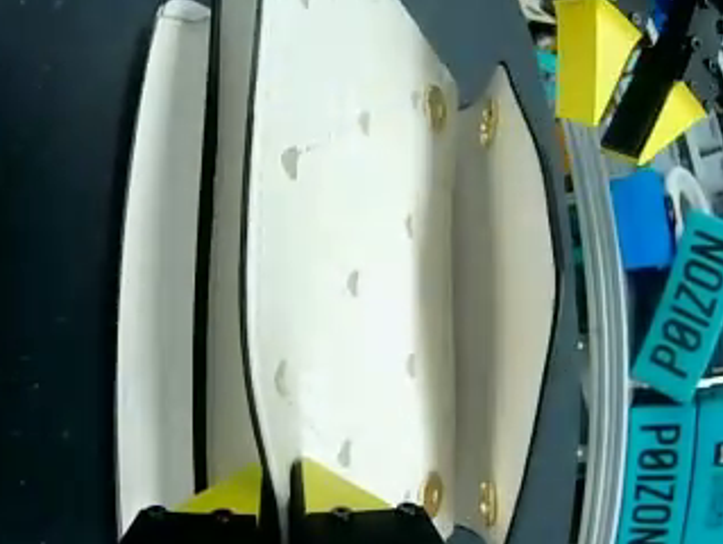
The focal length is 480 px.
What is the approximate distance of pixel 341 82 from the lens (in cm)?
13.3

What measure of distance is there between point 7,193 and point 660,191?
1.04 m

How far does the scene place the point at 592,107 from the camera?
12.8cm

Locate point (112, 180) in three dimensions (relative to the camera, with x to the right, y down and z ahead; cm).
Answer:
(-7.6, -2.9, 13.1)

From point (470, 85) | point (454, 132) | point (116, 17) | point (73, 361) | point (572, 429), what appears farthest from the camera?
point (572, 429)

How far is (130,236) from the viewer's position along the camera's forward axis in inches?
5.23

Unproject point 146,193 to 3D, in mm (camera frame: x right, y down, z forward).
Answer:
(-67, -25, 138)

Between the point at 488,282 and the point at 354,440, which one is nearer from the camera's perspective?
the point at 354,440

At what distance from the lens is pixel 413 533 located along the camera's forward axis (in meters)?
0.08

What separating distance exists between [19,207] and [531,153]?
17.3 centimetres

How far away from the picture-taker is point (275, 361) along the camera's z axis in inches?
4.22

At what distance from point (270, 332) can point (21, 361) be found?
7.0cm

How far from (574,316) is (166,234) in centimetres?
46.0

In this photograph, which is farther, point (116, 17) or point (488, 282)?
point (488, 282)

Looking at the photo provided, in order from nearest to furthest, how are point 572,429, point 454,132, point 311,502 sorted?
point 311,502 → point 454,132 → point 572,429

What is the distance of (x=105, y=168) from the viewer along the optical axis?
130 mm

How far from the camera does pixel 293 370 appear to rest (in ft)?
0.37

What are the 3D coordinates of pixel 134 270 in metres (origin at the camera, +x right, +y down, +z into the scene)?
(-0.068, -0.001, 0.132)

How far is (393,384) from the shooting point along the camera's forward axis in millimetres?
158

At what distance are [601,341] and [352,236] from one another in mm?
890

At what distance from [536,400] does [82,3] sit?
21.7 centimetres

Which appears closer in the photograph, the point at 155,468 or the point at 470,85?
the point at 155,468

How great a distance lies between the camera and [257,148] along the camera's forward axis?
10.3 cm
